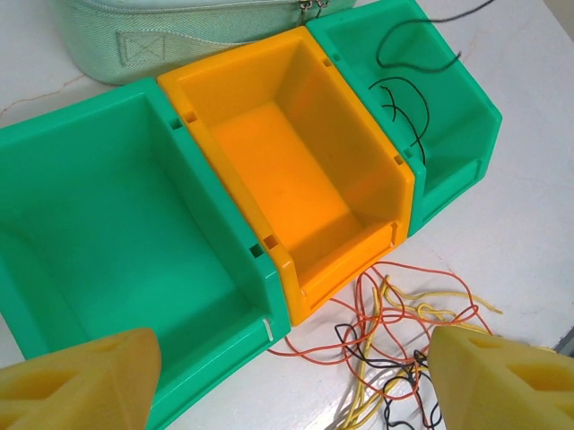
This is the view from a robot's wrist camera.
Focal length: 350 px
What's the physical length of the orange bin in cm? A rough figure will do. 18
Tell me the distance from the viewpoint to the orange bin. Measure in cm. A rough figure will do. 31
